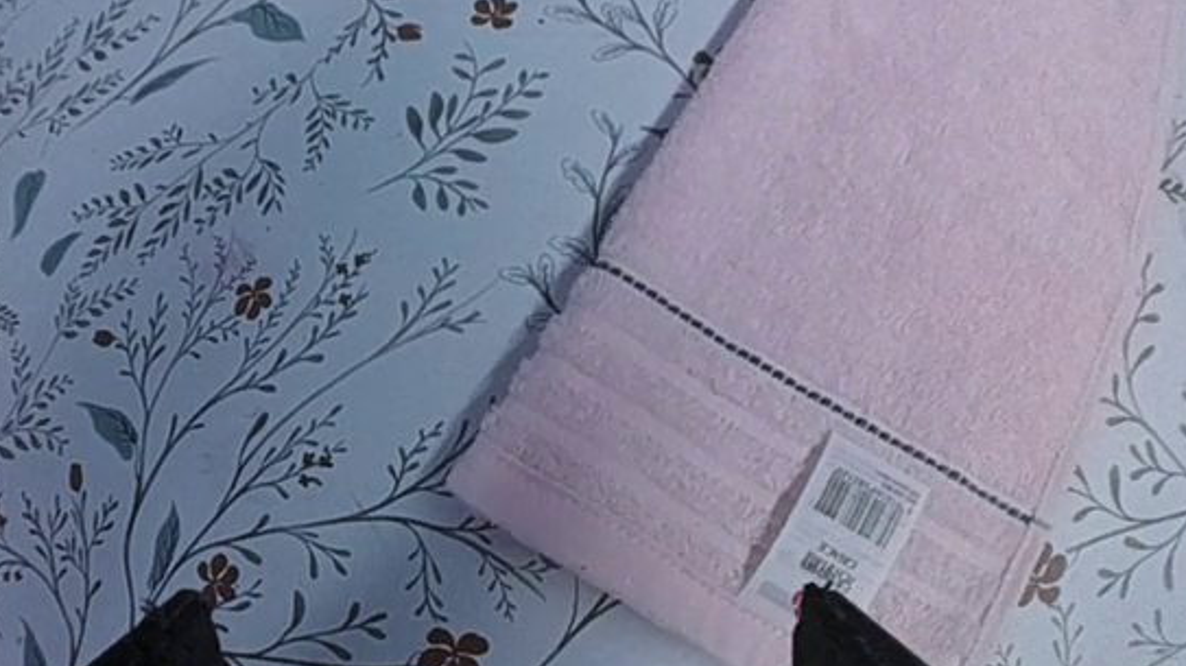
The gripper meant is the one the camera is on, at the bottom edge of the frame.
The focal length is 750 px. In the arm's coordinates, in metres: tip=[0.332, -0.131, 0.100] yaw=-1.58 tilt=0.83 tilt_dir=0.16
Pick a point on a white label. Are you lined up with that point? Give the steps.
White label: pixel (844, 536)
Where the gripper would land if lowered vertically: (575, 589)
Error right in the picture ≈ 0.072 m
Error up in the picture ≈ 0.010 m
Picture right, in the arm's axes = (cos(yaw), sin(yaw)) = (cos(-1.58), sin(-1.58)) = (-0.009, -1.000)
Picture up, in the arm's axes = (-sin(yaw), cos(yaw)) = (1.000, -0.009)
Move = error right × picture right + error up × picture up = 0.072 × (-0.009, -1.000) + 0.010 × (1.000, -0.009) = (0.009, -0.072) m
New position = tip + move = (0.332, -0.131) + (0.009, -0.072) = (0.341, -0.203) m
Distance to move = √(0.009² + (-0.072)²) = 0.073 m
Lined up (within 0.02 m)? 0.073 ≥ 0.02, so no
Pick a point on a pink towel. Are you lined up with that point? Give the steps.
Pink towel: pixel (872, 256)
Where the gripper would land if lowered vertically: (575, 589)
Error right in the picture ≈ 0.086 m
Error up in the picture ≈ 0.084 m
Picture right, in the arm's axes = (cos(yaw), sin(yaw)) = (cos(-1.58), sin(-1.58)) = (-0.009, -1.000)
Picture up, in the arm's axes = (-sin(yaw), cos(yaw)) = (1.000, -0.009)
Move = error right × picture right + error up × picture up = 0.086 × (-0.009, -1.000) + 0.084 × (1.000, -0.009) = (0.083, -0.087) m
New position = tip + move = (0.332, -0.131) + (0.083, -0.087) = (0.415, -0.218) m
Distance to move = √(0.083² + (-0.087)²) = 0.120 m
Lined up (within 0.02 m)? 0.120 ≥ 0.02, so no
